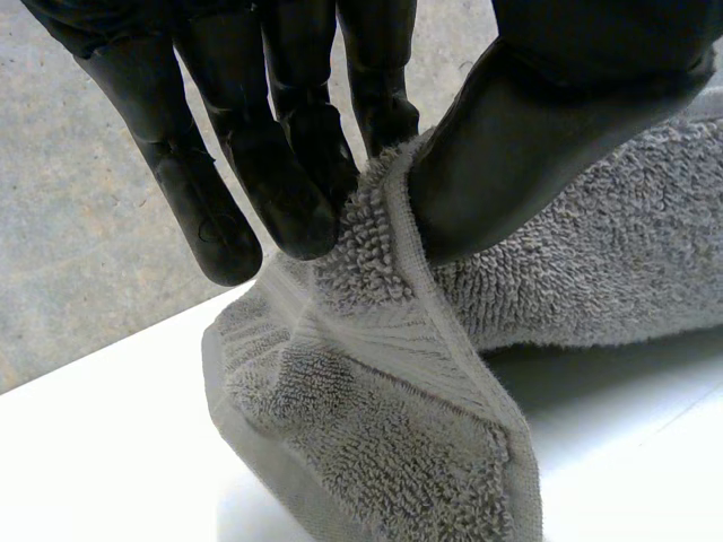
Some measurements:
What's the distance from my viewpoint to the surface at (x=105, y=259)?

22.2 inches

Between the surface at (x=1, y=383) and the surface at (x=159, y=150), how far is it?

23.8 inches

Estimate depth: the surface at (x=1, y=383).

21.3 inches

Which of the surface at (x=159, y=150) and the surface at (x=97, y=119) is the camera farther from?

The surface at (x=97, y=119)

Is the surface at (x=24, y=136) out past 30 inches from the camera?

Nope

